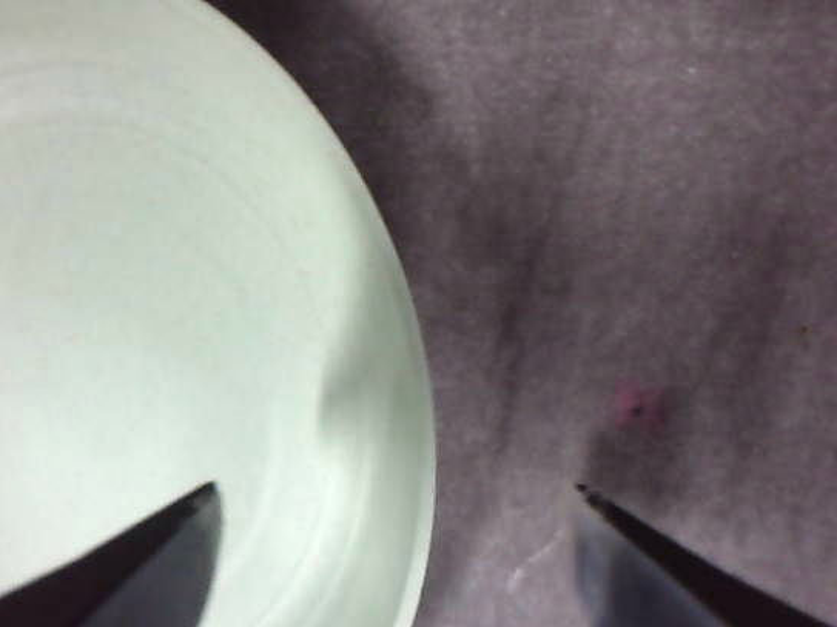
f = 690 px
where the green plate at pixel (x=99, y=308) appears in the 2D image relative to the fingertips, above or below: Above.
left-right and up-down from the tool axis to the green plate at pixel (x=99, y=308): Left: 7.8 cm, up: 2.3 cm.
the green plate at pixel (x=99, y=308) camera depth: 17.5 cm.
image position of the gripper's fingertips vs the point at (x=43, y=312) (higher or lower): Lower.
